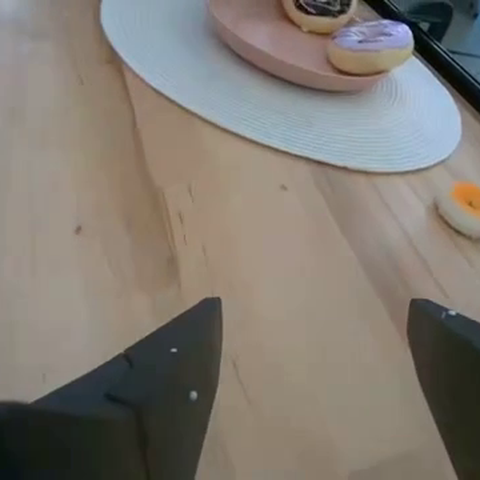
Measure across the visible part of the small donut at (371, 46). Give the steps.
Actual size: about 7.8 cm
Edges: (328, 47), (412, 47)
Size in the image = 412 - 328 = 84 px
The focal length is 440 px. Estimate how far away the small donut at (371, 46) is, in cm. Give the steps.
Distance from the camera = focal length * actual size / size in the image = 440 * 7.8 / 84 = 40.9 cm
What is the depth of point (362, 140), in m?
0.362
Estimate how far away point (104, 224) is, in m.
0.227
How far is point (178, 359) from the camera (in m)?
0.071
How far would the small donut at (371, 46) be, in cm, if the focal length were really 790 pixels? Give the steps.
Distance from the camera = focal length * actual size / size in the image = 790 * 7.8 / 84 = 73.4 cm
